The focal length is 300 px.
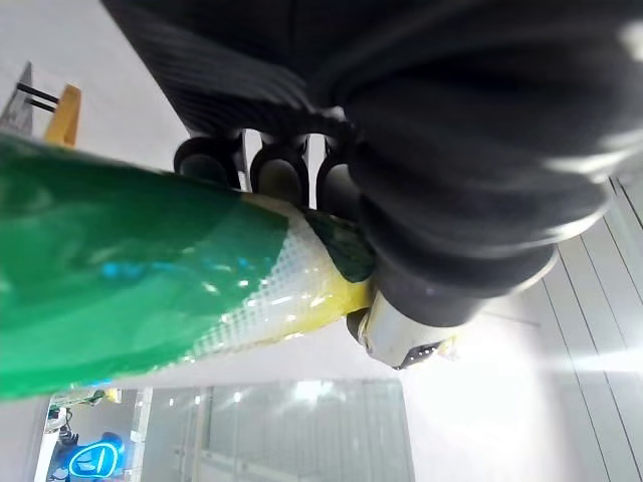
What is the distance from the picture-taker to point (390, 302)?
8.5cm

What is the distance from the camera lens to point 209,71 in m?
0.07

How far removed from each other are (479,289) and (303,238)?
42mm

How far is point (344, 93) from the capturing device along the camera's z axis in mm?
61

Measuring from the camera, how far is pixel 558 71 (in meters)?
0.04

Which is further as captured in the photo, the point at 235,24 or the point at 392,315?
the point at 392,315

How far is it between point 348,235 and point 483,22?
54 mm

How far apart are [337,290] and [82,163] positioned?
0.186 ft

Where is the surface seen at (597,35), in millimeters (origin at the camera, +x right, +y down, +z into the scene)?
(34, -28, 37)

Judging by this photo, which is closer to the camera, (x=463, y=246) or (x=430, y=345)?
(x=463, y=246)

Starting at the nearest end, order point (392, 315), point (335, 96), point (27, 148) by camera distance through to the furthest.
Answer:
1. point (27, 148)
2. point (335, 96)
3. point (392, 315)

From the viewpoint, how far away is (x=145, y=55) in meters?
0.07

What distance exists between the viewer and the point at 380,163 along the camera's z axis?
0.06 m

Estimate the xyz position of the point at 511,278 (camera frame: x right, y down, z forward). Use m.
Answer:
(0.040, 0.006, 0.067)

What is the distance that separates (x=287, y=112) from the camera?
79 mm

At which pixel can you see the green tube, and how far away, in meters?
(121, 270), 0.045 meters

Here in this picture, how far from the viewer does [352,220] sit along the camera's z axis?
9.9cm
